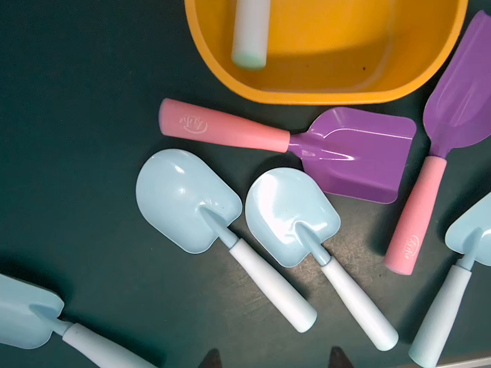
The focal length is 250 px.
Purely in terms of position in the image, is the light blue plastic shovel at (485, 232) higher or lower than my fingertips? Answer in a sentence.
In the image, the light blue plastic shovel at (485, 232) appears higher than the fingertips.

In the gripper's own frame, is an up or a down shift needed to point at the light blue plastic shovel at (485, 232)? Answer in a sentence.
In gripper coordinates, pointing straight at the light blue plastic shovel at (485, 232) requires the gripper to move down.

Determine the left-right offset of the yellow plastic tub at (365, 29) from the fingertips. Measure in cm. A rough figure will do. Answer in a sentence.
The lateral offset of the yellow plastic tub at (365, 29) from the gripper fingertips is 7 cm to the right.

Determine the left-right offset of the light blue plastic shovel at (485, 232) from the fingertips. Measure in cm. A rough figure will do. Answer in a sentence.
The lateral offset of the light blue plastic shovel at (485, 232) from the gripper fingertips is 21 cm to the right.

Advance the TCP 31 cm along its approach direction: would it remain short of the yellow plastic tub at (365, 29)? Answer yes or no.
no

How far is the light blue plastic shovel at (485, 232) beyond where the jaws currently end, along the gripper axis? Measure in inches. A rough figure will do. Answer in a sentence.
Moving straight along its axis, the tool tip reaches the level of the light blue plastic shovel at (485, 232) after 6 in.

